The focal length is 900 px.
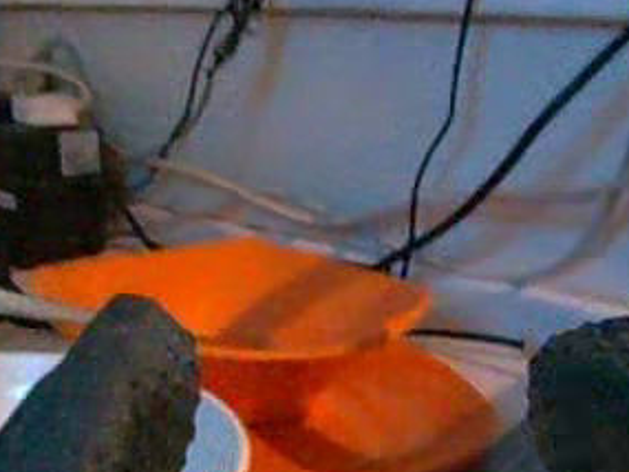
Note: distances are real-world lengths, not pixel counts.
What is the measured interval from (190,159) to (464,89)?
0.808ft

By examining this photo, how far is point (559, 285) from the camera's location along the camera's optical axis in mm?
526

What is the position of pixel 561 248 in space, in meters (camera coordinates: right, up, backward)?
(0.144, -0.007, -0.519)

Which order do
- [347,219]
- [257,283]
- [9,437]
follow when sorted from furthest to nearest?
[347,219]
[257,283]
[9,437]

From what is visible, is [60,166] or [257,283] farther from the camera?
[60,166]

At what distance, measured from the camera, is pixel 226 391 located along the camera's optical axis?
1.269 ft

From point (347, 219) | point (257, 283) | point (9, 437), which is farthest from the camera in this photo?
point (347, 219)

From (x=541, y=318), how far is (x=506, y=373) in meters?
0.054

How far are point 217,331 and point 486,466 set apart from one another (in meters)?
0.174

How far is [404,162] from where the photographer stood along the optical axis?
1.849 ft

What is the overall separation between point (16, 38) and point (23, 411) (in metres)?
0.798

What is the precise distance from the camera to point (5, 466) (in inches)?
2.70

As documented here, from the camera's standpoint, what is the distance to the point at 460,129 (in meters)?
0.536

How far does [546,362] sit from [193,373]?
4.1 centimetres

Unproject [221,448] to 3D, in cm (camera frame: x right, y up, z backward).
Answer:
(-2.8, -6.4, -26.4)

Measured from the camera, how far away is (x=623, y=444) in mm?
82

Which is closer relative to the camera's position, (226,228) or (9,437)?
(9,437)

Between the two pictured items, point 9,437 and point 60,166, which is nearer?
point 9,437

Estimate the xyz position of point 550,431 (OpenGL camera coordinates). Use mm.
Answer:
(27, -22, -99)

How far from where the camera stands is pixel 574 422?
93 millimetres

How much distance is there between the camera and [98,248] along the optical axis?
715 mm

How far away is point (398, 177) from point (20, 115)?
309 mm

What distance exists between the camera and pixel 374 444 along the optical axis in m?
0.400
